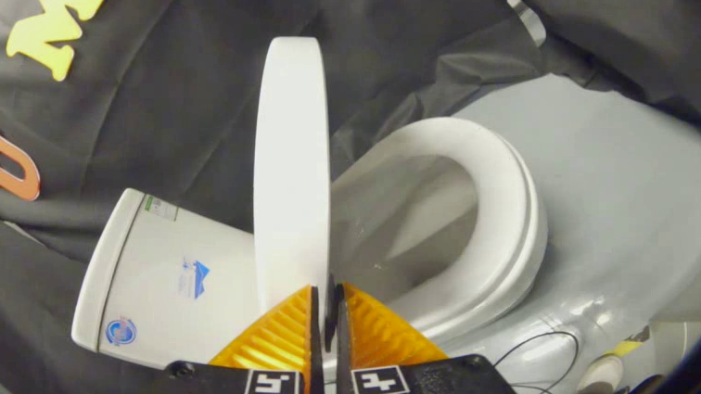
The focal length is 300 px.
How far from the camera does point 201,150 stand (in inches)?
37.30

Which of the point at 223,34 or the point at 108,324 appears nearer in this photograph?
the point at 108,324

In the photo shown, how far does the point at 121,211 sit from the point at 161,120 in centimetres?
55.4

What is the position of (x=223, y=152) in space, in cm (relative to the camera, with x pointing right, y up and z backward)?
(-44.8, 17.6, -98.3)

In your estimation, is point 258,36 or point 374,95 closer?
point 258,36

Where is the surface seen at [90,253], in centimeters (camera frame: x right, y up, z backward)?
(-122.2, -36.0, -99.2)

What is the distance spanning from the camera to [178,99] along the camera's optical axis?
788 millimetres

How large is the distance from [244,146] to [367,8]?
67.8cm

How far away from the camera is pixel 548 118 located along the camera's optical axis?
63.4 centimetres

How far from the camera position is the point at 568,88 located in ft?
1.969

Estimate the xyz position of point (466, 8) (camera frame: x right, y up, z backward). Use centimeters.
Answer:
(38.6, 65.6, -69.9)

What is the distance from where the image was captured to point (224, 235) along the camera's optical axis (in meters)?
0.553

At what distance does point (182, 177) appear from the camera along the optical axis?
3.249 ft

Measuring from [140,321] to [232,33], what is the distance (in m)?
0.860

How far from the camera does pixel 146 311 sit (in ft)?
1.115

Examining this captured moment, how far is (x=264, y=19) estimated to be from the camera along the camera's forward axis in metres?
0.701

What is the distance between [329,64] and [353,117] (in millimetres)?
236

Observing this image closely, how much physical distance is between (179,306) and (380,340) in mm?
424

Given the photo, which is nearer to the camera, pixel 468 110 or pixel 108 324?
pixel 108 324

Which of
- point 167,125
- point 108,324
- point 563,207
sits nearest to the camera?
point 108,324

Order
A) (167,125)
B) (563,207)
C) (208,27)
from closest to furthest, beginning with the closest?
(563,207) → (208,27) → (167,125)

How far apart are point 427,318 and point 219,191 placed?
100.4 centimetres

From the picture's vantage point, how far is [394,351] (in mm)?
92
